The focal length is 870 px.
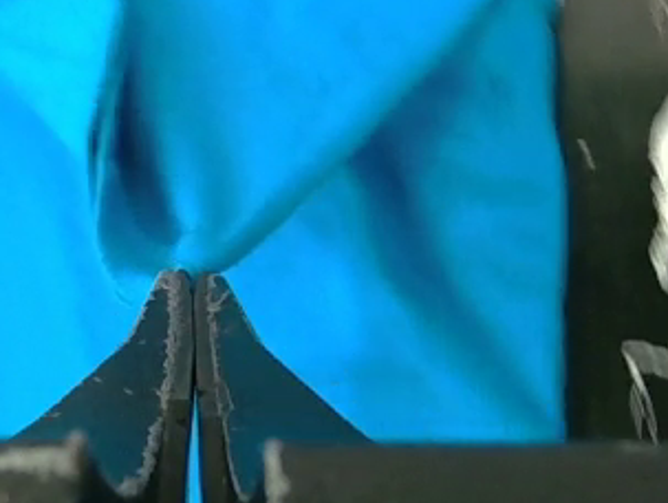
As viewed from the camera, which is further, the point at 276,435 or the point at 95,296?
the point at 95,296

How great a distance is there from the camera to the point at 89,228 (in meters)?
0.286

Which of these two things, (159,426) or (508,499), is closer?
(508,499)

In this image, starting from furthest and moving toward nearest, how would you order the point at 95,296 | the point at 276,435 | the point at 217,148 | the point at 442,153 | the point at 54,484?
the point at 95,296 → the point at 442,153 → the point at 217,148 → the point at 276,435 → the point at 54,484

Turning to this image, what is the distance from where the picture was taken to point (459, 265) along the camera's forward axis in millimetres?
228

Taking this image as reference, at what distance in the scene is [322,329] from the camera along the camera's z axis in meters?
0.236

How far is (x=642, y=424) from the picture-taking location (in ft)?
0.718

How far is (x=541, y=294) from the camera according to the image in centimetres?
22.5

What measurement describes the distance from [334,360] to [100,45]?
103mm

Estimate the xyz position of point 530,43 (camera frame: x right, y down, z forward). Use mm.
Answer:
(51, -55, 233)

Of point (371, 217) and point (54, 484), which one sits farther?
point (371, 217)

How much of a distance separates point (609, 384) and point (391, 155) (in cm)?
7.8

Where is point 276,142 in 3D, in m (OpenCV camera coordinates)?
(-0.014, -0.027, 0.211)

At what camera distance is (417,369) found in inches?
8.87

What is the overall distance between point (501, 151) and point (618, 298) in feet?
0.151

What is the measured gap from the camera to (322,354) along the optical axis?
0.235 metres

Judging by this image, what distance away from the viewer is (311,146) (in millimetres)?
207

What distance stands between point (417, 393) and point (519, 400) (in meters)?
0.024

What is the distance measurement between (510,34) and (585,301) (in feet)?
0.235

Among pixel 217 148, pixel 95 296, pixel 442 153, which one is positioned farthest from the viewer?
pixel 95 296

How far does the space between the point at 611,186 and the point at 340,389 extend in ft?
0.280

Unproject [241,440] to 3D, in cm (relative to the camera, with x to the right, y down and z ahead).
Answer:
(-0.9, 1.7, 8.0)

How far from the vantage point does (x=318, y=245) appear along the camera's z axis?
9.42 inches
